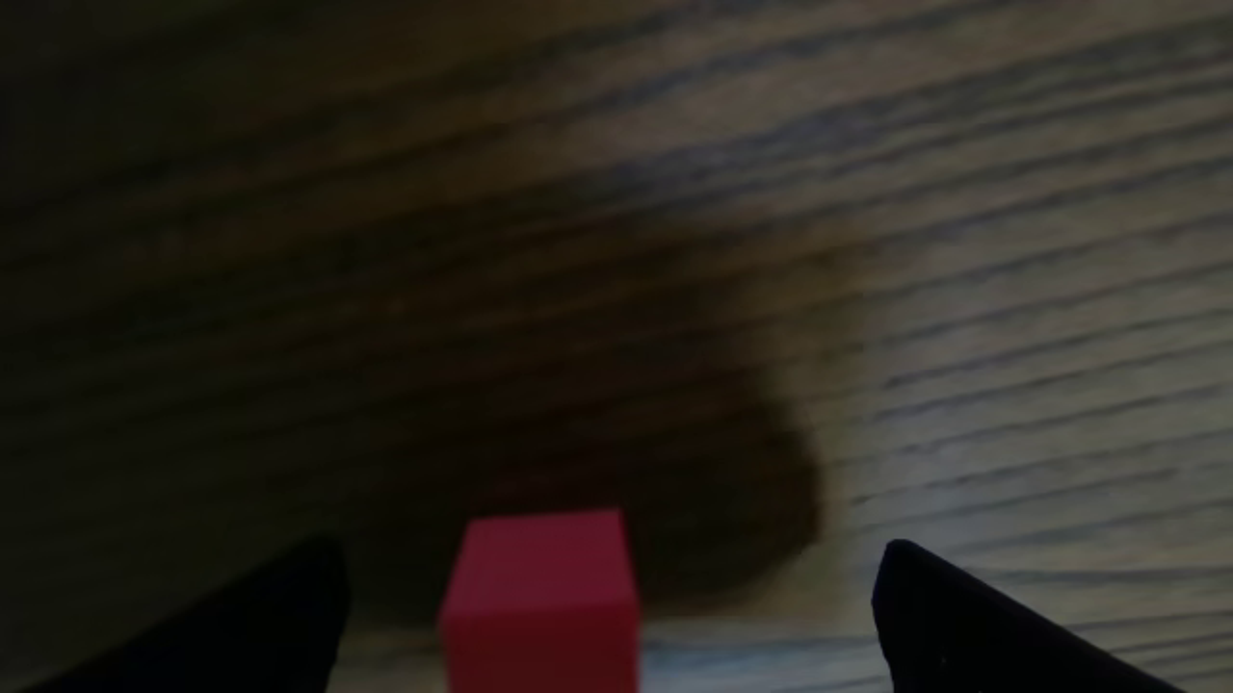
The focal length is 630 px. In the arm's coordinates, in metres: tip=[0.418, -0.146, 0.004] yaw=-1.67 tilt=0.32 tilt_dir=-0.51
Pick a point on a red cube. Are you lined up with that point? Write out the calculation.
Red cube: pixel (540, 601)
Where the gripper would land: (604, 579)
Offset right in the picture ≈ -0.010 m
Offset up in the picture ≈ 0.006 m, after correcting for the viewing angle (in raw pixels, the point is below the landing spot)
Picture right, in the arm's axes = (cos(yaw), sin(yaw)) = (cos(-1.67), sin(-1.67)) = (-0.099, -0.995)
Picture up, in the arm's axes = (-sin(yaw), cos(yaw)) = (0.995, -0.099)
Move = offset right * picture right + offset up * picture up = -0.010 * (-0.099, -0.995) + 0.006 * (0.995, -0.099) = (0.007, 0.009) m
Target = tip + move = (0.418, -0.146) + (0.007, 0.009) = (0.425, -0.137) m
Distance to move = sqrt(0.007^2 + 0.009^2) = 0.011 m
Lined up (within 0.02 m)? 0.011 < 0.02, so yes
